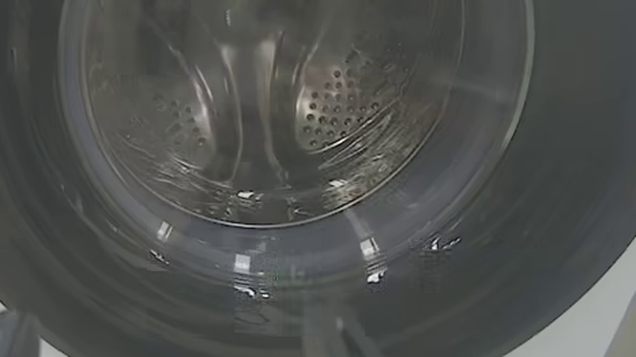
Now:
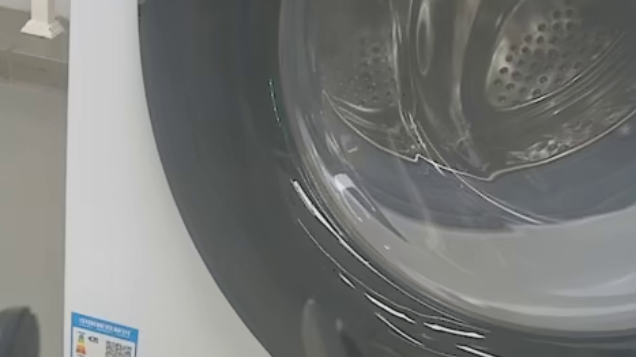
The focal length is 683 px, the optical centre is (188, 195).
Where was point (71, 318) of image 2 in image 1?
out of view
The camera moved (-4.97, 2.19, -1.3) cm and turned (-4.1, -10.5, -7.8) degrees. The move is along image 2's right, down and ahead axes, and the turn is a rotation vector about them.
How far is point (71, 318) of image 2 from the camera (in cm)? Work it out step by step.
Same point in image 1: out of view, so can't triangulate
Depth ≈ 62.1 cm
